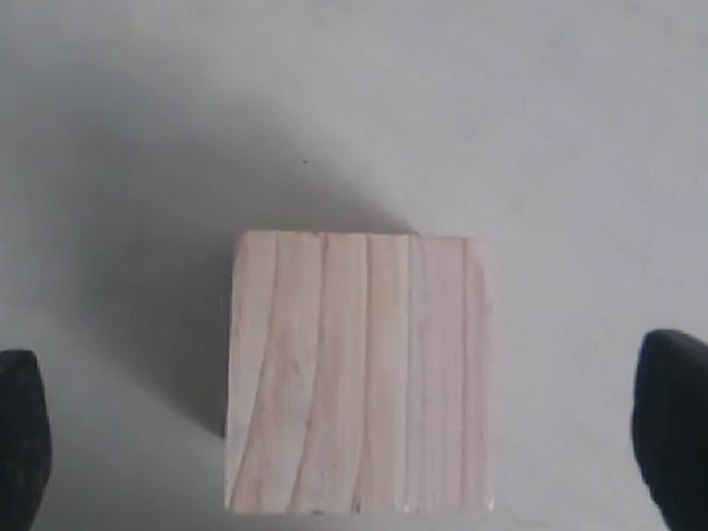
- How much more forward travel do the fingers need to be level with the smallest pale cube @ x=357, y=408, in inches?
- 1.6 in
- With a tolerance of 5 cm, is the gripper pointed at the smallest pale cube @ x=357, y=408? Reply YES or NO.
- YES
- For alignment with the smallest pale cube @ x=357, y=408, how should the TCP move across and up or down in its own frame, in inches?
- right 0.2 in, down 1.3 in
